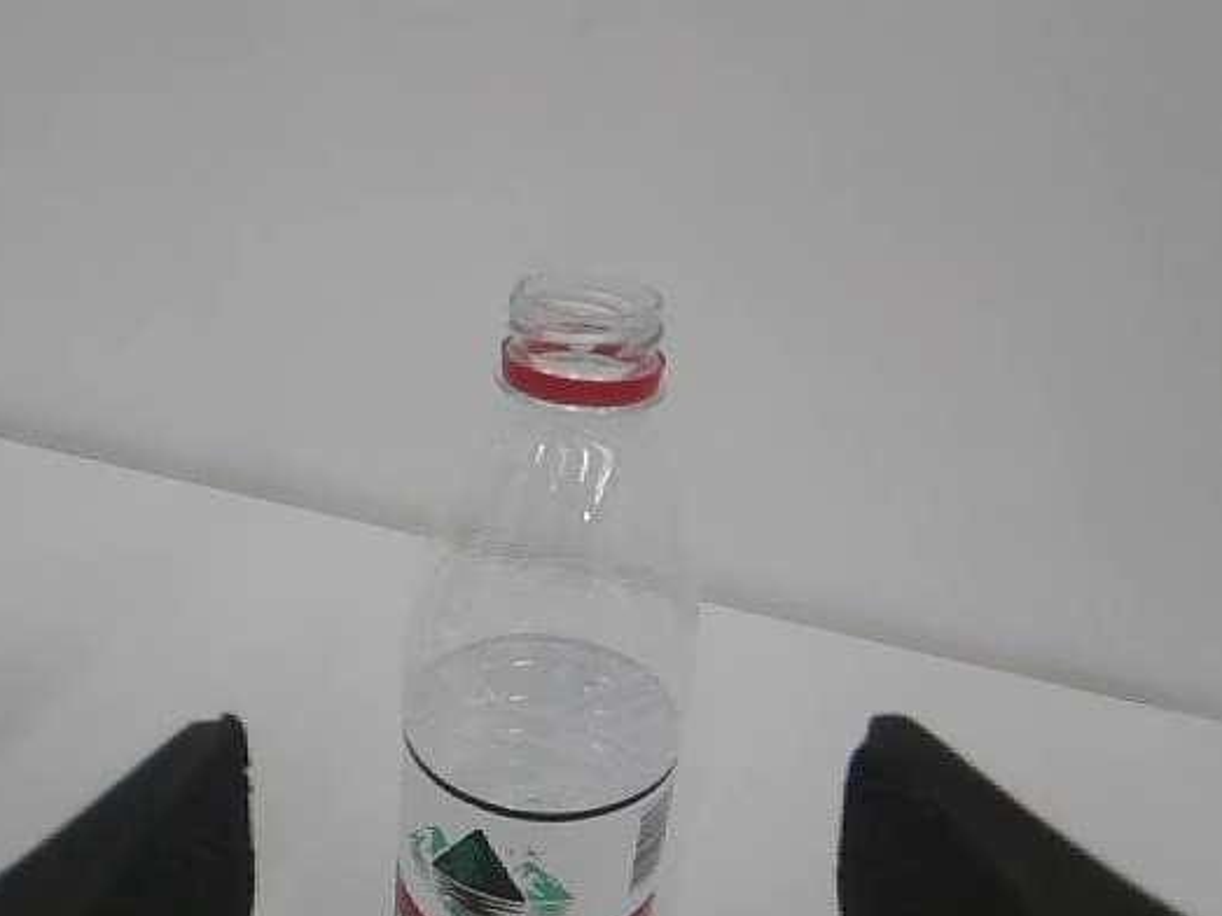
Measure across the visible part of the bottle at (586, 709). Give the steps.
True span ≈ 6.1 cm
Edge pixels: (403, 689), (686, 720)
Span in pixels = √((686 − 403)² + (720 − 689)²) = 285 px
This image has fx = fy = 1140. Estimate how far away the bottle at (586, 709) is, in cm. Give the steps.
Distance from the camera = focal length × true span ÷ span in pixels = 1140 × 6.1 ÷ 285 = 24.4 cm
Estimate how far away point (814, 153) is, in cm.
44.9
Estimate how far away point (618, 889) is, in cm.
24.5
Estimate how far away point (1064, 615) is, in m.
0.510
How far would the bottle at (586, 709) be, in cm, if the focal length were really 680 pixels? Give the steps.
Distance from the camera = focal length × true span ÷ span in pixels = 680 × 6.1 ÷ 285 = 14.6 cm
